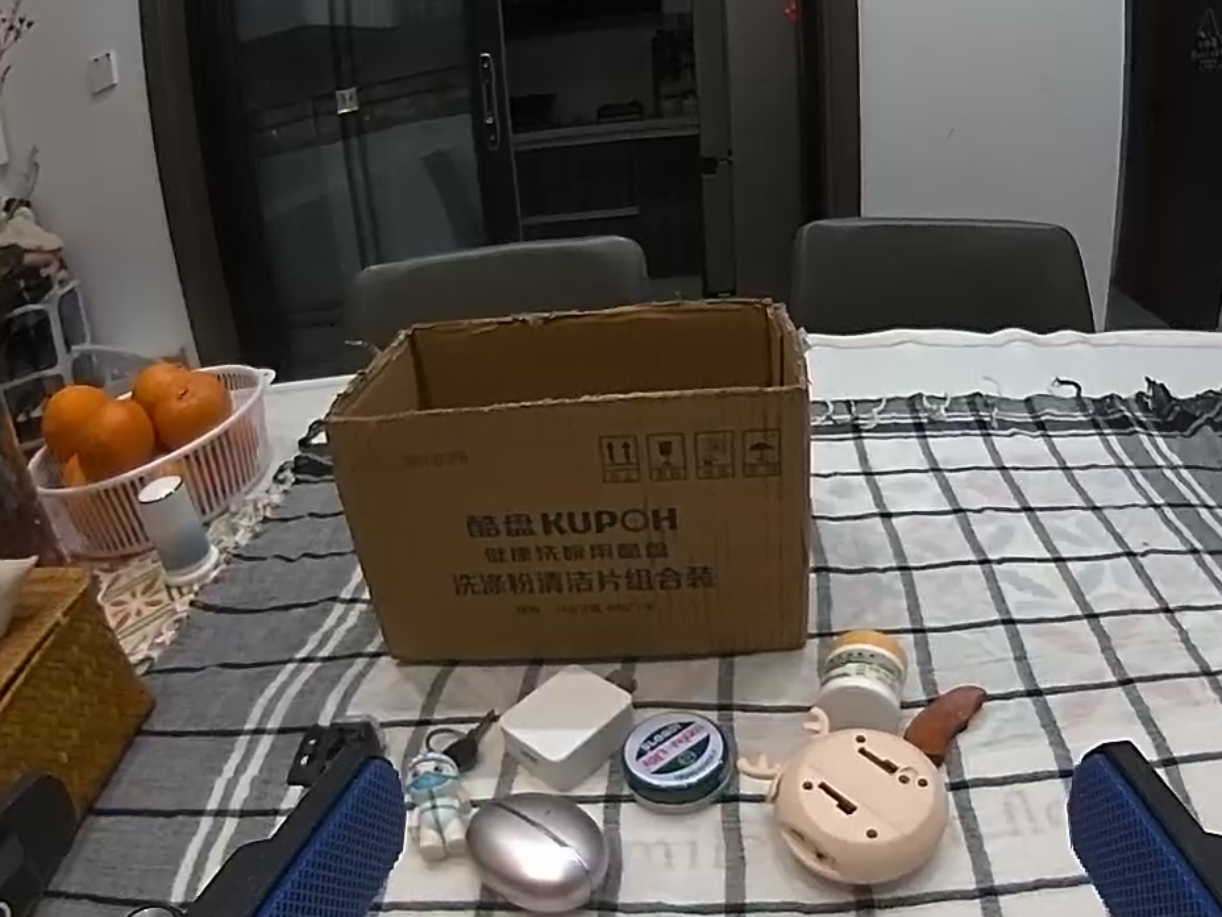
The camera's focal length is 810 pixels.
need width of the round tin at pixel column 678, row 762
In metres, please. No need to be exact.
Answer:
0.05 m.
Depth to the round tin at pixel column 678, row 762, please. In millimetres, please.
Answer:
341 mm.
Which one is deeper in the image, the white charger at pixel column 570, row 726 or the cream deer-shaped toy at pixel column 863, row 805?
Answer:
The white charger.
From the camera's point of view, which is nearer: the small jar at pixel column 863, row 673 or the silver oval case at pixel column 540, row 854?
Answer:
The silver oval case.
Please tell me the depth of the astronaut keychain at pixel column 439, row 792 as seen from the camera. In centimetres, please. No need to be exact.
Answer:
32 cm.
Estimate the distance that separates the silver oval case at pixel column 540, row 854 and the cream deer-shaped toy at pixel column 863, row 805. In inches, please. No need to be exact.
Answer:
5 in.
